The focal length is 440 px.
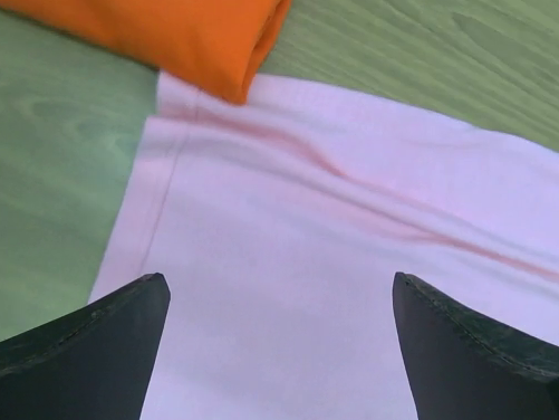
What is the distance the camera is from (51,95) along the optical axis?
10.48 inches

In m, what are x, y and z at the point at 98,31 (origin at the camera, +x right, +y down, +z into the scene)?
(-0.100, -0.098, 0.249)

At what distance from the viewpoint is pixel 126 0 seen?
233mm

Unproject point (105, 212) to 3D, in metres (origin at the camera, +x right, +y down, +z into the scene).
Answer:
(-0.106, 0.002, 0.270)

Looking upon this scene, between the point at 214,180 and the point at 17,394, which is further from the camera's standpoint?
the point at 214,180

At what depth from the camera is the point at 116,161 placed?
0.271 m

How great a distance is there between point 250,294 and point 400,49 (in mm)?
192

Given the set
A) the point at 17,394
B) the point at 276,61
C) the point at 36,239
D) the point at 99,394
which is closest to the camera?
the point at 17,394

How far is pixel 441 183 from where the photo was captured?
0.302 metres

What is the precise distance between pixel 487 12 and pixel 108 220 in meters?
0.293

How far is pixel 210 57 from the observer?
237mm

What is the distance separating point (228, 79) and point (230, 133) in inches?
1.77

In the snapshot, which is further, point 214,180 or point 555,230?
point 555,230

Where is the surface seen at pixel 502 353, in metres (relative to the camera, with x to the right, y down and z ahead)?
(0.041, 0.026, 0.077)

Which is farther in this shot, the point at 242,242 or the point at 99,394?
the point at 242,242

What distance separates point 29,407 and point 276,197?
0.716ft

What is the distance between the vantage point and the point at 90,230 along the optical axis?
0.268 m

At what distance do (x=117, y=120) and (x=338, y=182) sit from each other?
144 mm

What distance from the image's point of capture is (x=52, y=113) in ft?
0.874

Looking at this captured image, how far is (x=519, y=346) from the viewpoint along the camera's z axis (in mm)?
80

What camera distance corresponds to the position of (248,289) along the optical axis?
11.06 inches

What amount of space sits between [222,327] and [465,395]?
0.209 meters

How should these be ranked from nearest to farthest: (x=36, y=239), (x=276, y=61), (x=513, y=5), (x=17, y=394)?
(x=17, y=394) → (x=36, y=239) → (x=276, y=61) → (x=513, y=5)
